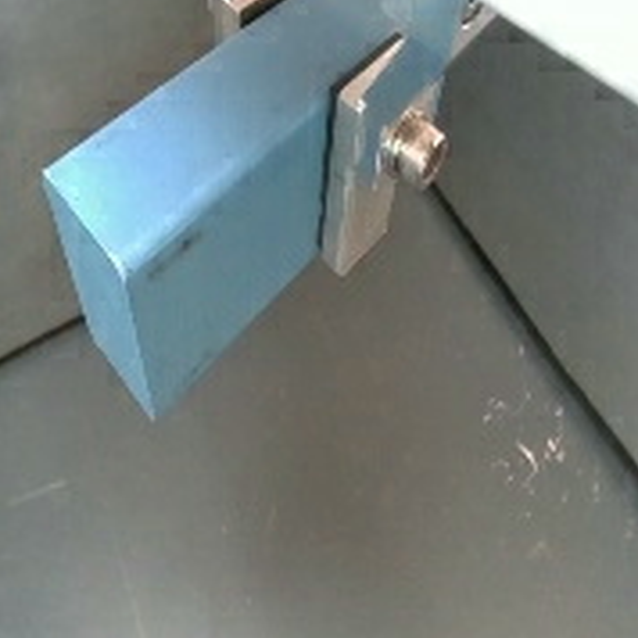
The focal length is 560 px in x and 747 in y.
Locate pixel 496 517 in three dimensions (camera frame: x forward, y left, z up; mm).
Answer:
(297, -90, -76)

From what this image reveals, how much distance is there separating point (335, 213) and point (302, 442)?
0.588ft

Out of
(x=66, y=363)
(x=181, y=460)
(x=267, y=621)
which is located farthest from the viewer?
(x=66, y=363)

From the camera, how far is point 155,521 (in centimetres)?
28.4

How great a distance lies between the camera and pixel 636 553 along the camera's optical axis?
29.4cm

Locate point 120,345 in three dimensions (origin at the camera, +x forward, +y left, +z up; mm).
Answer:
(122, 44, -4)

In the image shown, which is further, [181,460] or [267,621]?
[181,460]

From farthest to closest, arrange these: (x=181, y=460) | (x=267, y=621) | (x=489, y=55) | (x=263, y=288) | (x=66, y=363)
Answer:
(x=489, y=55) → (x=66, y=363) → (x=181, y=460) → (x=267, y=621) → (x=263, y=288)

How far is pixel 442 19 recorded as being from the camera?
139 mm

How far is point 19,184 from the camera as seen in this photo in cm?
30.0

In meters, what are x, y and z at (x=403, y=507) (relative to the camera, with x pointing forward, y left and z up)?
(0.296, -0.043, -0.073)

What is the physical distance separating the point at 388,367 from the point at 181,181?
9.29 inches

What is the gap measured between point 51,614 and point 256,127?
0.230 meters

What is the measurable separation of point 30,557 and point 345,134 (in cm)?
24.1

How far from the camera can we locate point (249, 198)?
0.118 m

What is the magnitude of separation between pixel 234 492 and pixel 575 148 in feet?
0.792

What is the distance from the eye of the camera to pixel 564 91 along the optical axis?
340 mm

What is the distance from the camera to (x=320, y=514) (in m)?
0.291

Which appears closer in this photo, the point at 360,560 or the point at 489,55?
the point at 360,560

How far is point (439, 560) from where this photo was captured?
28.5 centimetres

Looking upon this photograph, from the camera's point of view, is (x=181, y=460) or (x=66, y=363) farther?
(x=66, y=363)

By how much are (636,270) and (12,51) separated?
0.347 m

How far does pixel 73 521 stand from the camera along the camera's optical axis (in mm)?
281
